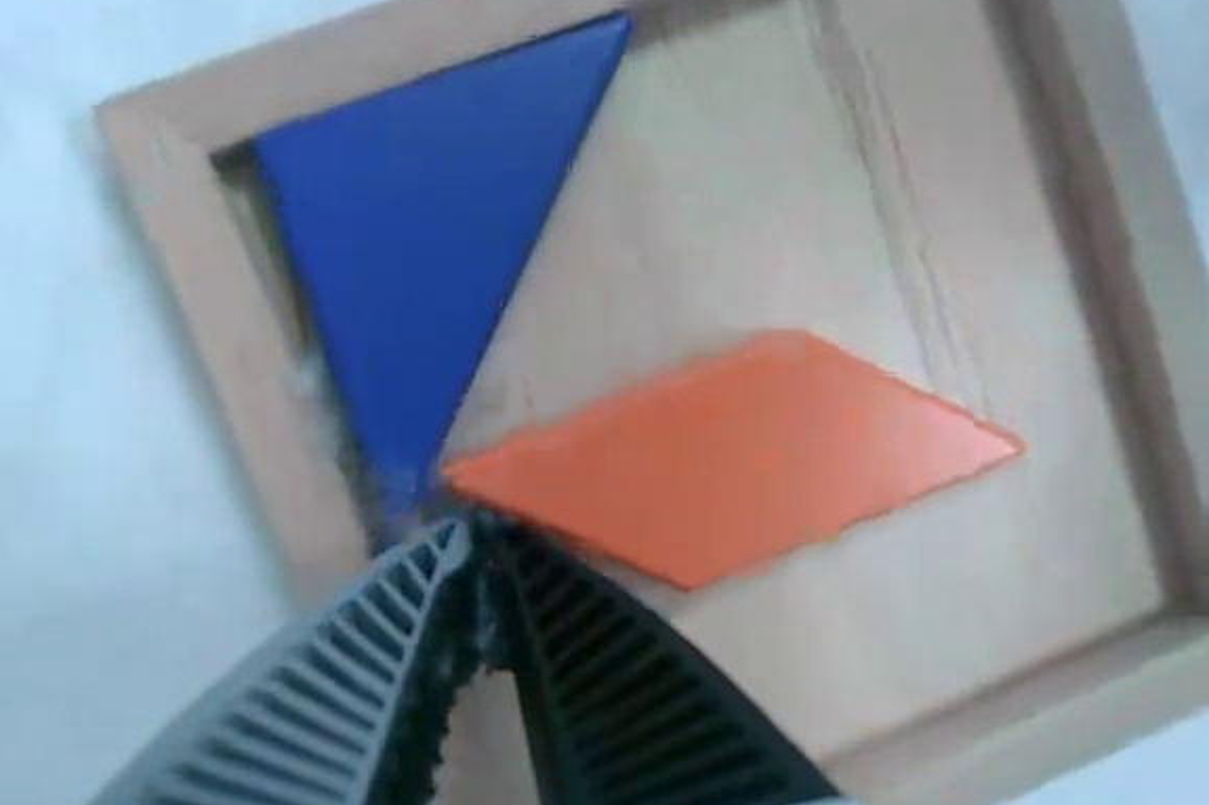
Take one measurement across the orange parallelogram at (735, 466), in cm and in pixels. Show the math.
Physical span ~ 3.0 cm
Edges: (692, 360), (773, 559)
Span in pixels = sqrt((773 - 692)**2 + (559 - 360)**2) = 215 px
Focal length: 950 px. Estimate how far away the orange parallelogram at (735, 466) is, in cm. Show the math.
Depth = focal length * physical span / span in pixels = 950 * 3.0 / 215 = 13.3 cm
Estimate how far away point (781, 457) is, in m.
0.133
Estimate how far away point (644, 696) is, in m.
0.095
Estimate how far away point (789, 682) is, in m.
0.144
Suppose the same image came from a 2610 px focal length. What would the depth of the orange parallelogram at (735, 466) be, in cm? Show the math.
Depth = focal length * physical span / span in pixels = 2610 * 3.0 / 215 = 36.4 cm
